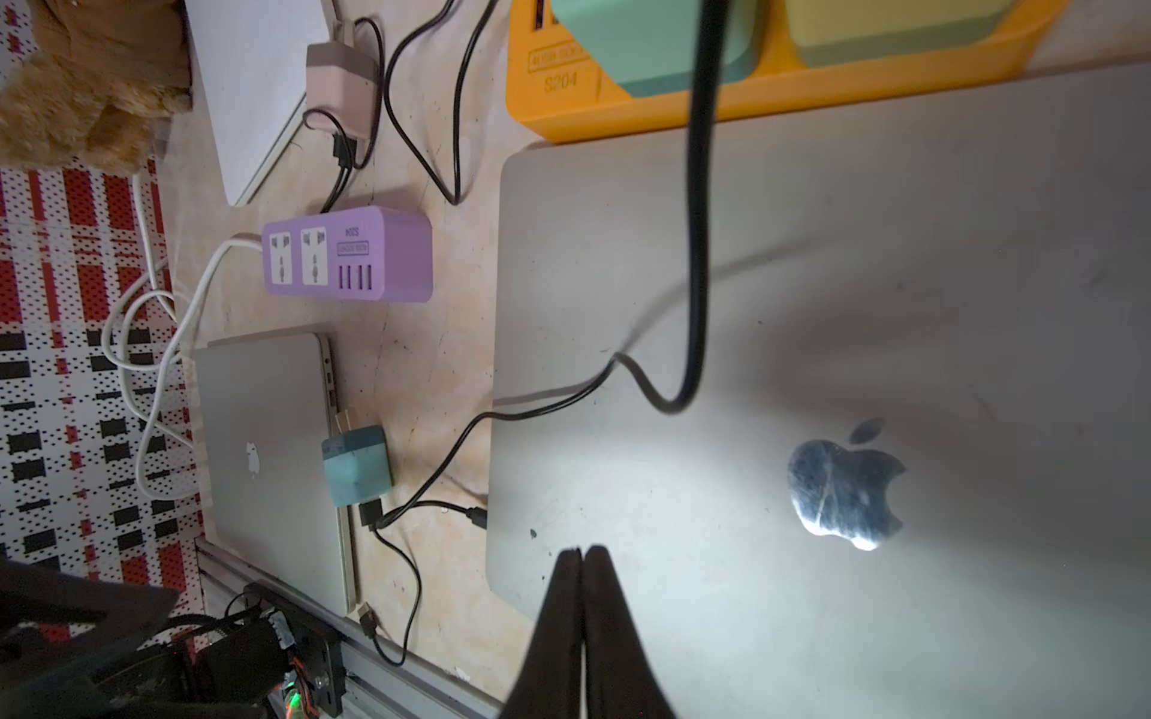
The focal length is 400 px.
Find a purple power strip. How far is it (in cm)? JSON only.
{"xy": [349, 260], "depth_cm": 24.1}
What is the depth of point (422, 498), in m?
0.268
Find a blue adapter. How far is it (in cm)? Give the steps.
Position in the image: (357, 464)
Edge pixels: (348, 412), (363, 503)
Span in the image = √((363 - 348)² + (503 - 412)²) = 92 px
Physical span ≈ 6.5 cm
Depth = focal length · physical span / span in the image = 400 · 6.5 / 92 = 28.3 cm
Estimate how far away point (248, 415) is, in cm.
39.5
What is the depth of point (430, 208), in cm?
24.5
